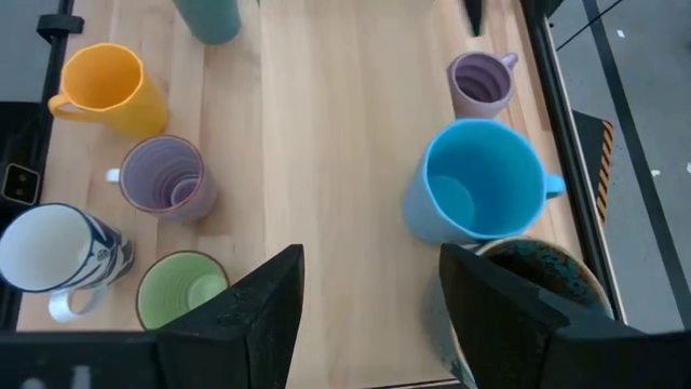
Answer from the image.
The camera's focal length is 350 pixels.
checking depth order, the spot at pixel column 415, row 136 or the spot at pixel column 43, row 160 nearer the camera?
The spot at pixel column 415, row 136.
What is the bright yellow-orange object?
A mug
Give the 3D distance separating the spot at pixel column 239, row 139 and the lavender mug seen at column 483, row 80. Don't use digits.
Thirty-four centimetres.
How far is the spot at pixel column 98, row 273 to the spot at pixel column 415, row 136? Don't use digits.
Thirty-five centimetres.
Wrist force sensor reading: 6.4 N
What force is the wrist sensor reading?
6.4 N
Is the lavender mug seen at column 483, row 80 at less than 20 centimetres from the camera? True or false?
False.
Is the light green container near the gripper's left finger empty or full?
The light green container looks empty.
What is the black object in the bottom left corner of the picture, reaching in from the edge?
A gripper finger
